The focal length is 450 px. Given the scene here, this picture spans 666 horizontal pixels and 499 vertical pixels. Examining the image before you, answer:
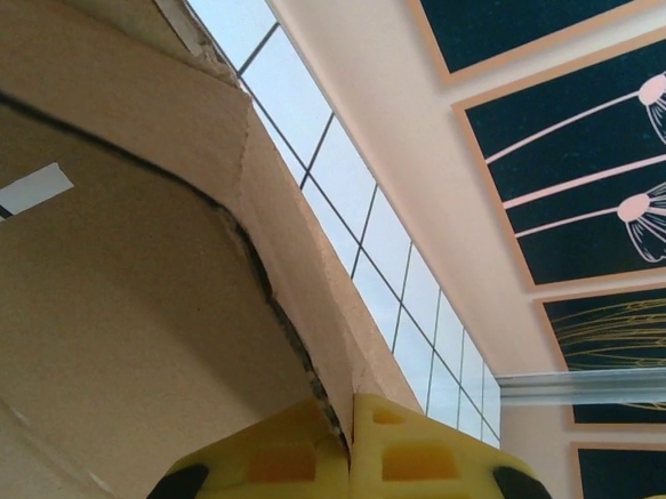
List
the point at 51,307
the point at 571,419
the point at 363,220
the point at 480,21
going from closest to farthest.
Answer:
the point at 51,307, the point at 480,21, the point at 363,220, the point at 571,419

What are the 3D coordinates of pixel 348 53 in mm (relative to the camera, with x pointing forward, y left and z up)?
(452, -16, 197)

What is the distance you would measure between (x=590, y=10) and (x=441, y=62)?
130 millimetres

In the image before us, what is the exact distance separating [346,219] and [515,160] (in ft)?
0.70

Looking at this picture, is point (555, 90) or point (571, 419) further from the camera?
point (571, 419)

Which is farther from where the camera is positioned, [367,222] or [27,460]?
[367,222]

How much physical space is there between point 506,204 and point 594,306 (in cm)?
24.2

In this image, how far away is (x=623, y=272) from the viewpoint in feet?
1.94

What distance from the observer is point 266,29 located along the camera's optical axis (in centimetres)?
39.1

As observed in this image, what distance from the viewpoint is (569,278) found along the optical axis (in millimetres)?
621

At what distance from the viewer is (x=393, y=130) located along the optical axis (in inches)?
20.00

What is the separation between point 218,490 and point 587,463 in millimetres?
846

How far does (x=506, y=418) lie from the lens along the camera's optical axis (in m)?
0.83

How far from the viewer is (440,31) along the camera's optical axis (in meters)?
0.42

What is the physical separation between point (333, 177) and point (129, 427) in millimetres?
297

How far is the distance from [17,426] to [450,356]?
1.731 feet

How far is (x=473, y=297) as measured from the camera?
691mm

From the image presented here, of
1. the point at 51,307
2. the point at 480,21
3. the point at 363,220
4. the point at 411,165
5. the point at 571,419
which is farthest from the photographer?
the point at 571,419

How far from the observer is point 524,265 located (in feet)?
2.04

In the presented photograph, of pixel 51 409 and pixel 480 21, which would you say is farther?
pixel 480 21

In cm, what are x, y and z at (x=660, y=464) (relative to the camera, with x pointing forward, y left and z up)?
(67.1, -49.8, -32.6)

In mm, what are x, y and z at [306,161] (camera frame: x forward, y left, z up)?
(406, 23, 79)

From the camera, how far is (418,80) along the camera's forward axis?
1.508 feet
